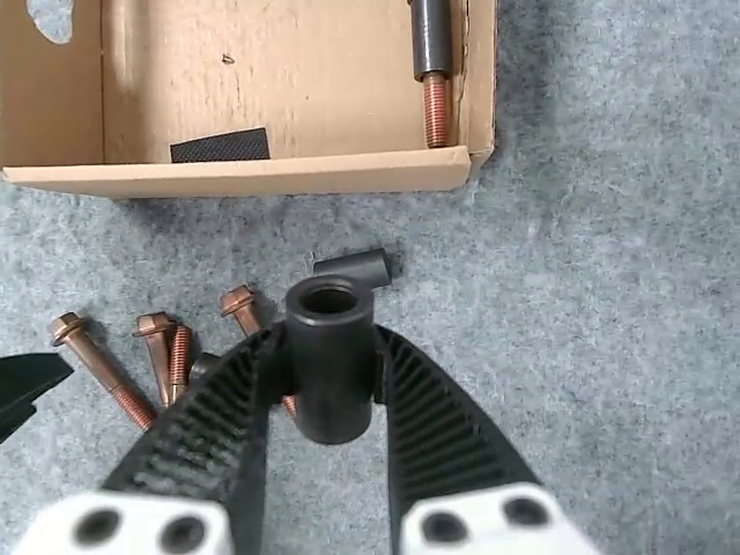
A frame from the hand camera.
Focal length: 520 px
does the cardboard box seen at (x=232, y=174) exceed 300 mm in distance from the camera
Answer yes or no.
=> No.
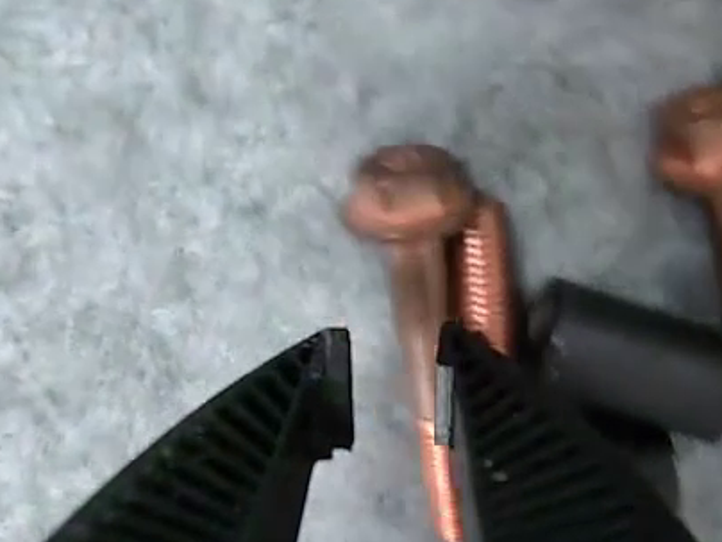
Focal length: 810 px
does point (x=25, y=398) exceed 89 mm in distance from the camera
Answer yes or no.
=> Yes.
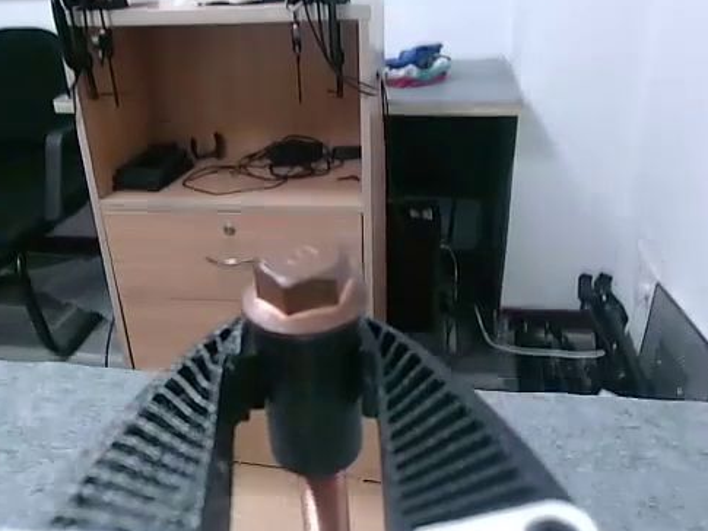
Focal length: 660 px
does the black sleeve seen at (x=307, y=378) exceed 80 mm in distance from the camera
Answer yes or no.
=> Yes.
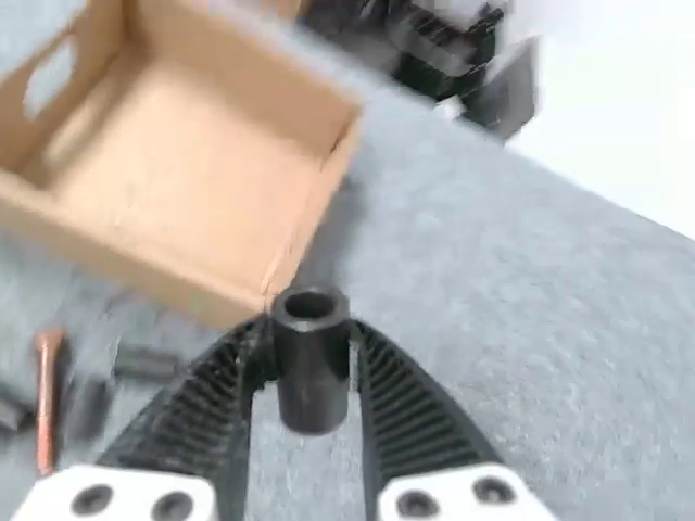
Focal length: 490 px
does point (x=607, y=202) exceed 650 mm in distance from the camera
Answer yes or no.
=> No.
